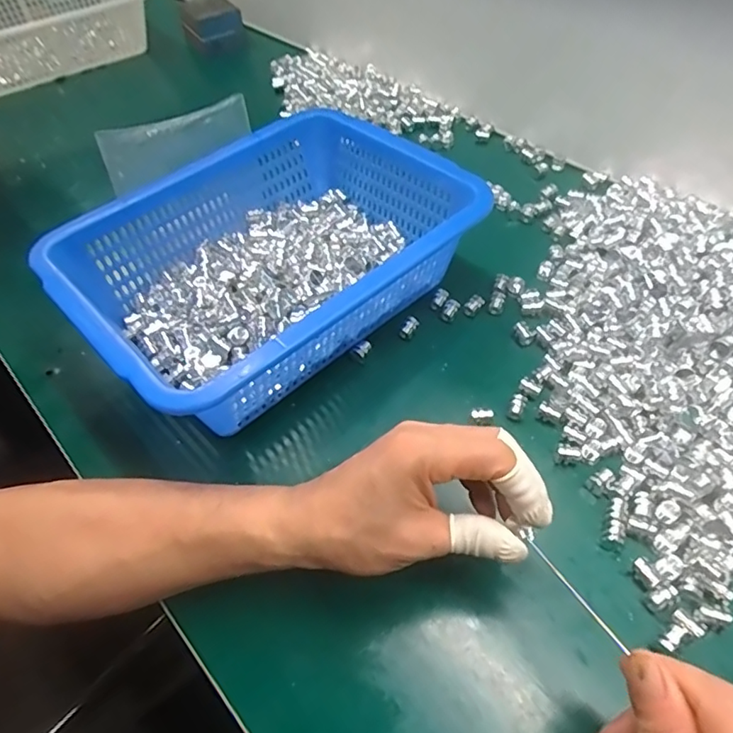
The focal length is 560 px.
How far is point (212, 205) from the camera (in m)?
0.412
